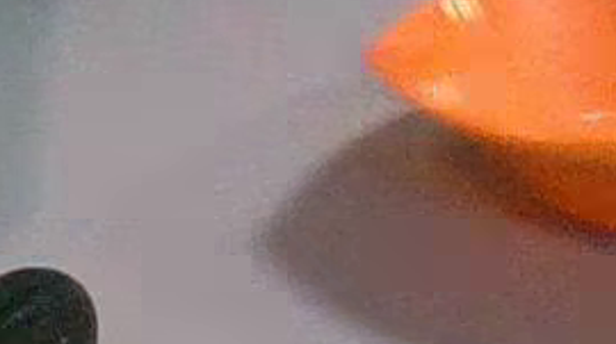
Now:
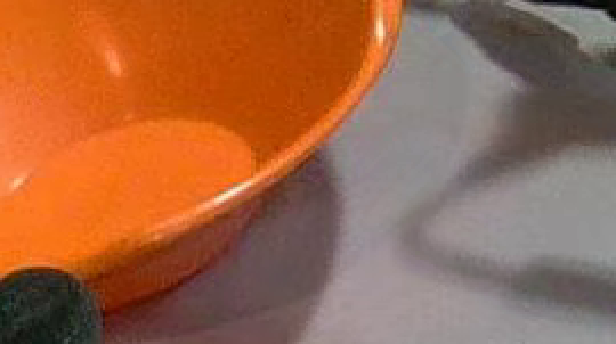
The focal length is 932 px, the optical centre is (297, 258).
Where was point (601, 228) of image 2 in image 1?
out of view
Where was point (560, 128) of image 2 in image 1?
out of view
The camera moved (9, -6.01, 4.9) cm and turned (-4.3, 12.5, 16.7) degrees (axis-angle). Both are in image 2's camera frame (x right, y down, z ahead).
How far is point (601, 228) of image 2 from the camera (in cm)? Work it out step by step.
Same point in image 1: out of view, so can't triangulate
Estimated depth ≈ 22.3 cm
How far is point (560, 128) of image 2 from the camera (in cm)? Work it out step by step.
Same point in image 1: out of view, so can't triangulate
Estimated depth ≈ 25.6 cm
